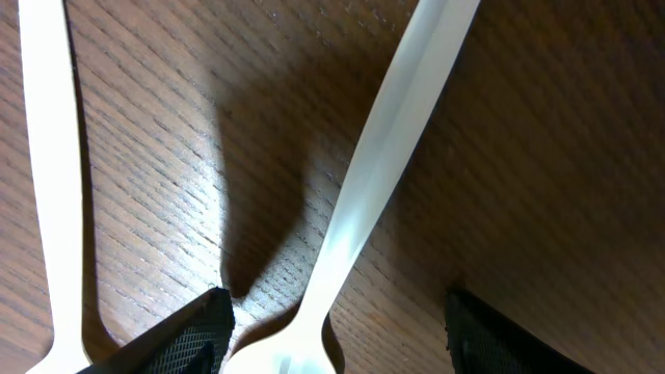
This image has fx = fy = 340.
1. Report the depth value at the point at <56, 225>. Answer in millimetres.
about 89 mm
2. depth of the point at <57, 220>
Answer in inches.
about 3 in
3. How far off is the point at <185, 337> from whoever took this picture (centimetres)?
about 7 cm
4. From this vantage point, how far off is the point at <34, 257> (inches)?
about 4 in
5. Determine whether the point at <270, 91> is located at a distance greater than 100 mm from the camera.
no
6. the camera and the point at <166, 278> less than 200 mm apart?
yes
